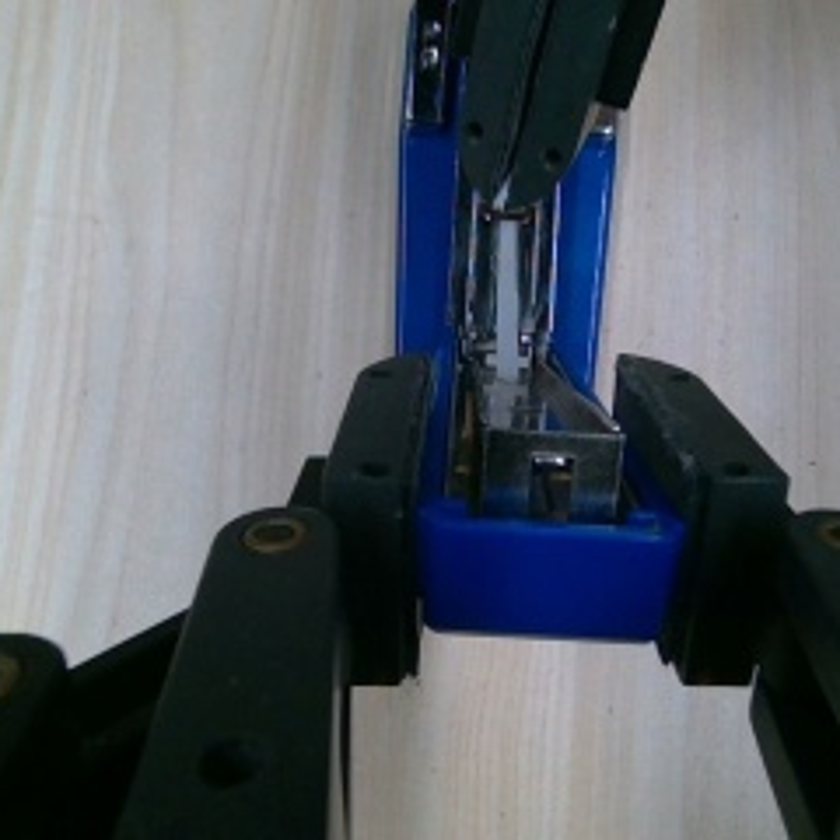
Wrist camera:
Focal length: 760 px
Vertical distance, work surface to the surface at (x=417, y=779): 0.000 m
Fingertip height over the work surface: 0.085 m
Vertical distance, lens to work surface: 0.196 m
